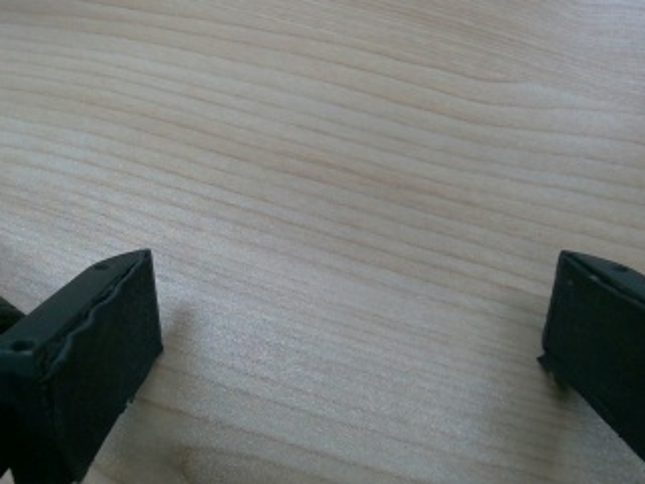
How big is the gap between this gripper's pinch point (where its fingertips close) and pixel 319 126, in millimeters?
44

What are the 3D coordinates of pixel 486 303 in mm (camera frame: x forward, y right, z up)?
(103, 38, -14)

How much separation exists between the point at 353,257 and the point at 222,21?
99mm

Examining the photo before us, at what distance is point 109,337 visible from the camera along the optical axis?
0.068 meters

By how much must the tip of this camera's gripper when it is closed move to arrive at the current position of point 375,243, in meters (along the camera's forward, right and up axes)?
(-0.002, 0.007, 0.006)

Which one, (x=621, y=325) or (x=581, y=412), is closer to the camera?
(x=621, y=325)

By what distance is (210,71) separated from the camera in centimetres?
13.8

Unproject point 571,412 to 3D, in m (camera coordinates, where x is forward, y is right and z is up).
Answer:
(0.092, 0.052, -0.036)

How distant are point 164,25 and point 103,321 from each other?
0.397 feet

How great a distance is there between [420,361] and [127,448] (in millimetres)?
64

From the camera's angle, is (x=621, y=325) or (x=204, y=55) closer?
(x=621, y=325)

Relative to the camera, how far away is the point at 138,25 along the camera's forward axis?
0.148 m

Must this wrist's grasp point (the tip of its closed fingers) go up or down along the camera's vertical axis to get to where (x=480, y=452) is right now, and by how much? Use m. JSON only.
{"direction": "down", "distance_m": 0.036}

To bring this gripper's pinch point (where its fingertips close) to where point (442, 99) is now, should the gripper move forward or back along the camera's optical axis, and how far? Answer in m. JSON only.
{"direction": "forward", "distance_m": 0.021}

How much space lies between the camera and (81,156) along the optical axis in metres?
0.122

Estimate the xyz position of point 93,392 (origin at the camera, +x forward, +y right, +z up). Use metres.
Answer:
(0.064, -0.034, -0.022)

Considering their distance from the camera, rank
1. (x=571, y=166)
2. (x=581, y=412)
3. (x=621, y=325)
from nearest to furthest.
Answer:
(x=621, y=325) → (x=581, y=412) → (x=571, y=166)

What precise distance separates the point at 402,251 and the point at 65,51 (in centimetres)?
12.7

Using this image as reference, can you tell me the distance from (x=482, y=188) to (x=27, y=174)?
12.5 centimetres

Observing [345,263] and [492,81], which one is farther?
[492,81]

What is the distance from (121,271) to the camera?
0.075 metres

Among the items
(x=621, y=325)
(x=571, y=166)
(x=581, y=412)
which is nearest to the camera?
(x=621, y=325)

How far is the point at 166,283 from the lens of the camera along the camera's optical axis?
0.342ft

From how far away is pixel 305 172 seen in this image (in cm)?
12.0

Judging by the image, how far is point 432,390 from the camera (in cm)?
9.4

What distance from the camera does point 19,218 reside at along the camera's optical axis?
11.2cm

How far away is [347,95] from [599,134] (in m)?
0.074
